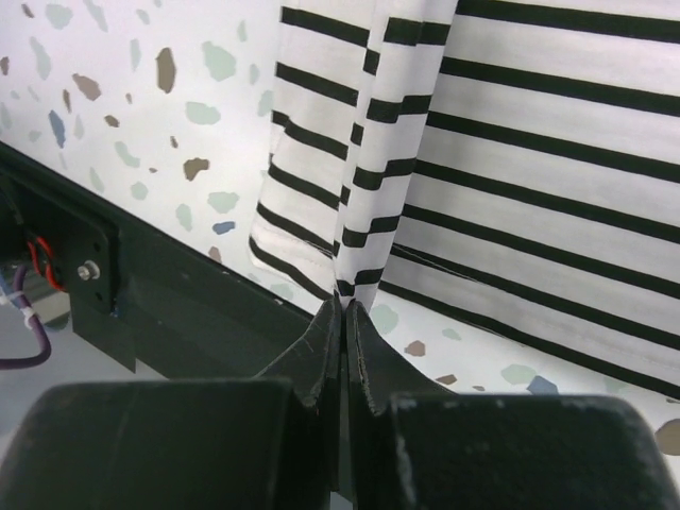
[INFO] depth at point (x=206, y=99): 19.7 centimetres
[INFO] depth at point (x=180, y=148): 21.6 centimetres
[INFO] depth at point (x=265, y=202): 20.4 centimetres
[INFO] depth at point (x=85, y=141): 24.6 centimetres
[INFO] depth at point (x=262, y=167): 19.8 centimetres
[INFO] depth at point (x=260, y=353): 24.5 centimetres
